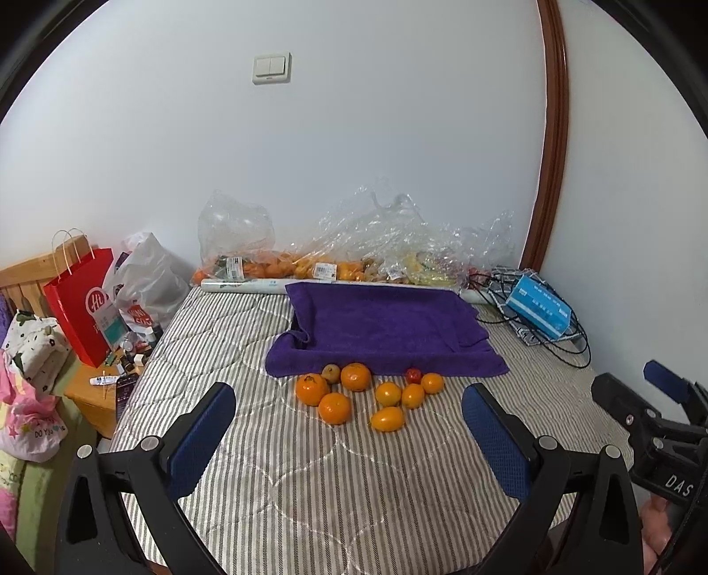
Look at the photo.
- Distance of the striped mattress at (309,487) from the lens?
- I'd estimate 250 mm.
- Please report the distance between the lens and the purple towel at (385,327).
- Roughly 494 mm from the viewpoint.
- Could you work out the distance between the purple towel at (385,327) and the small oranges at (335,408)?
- My estimate is 216 mm.
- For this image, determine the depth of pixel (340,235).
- The camera is 623 mm from pixel (340,235).
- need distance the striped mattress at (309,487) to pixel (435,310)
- Estimated: 419 mm.
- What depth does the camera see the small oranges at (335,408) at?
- Around 314 mm.
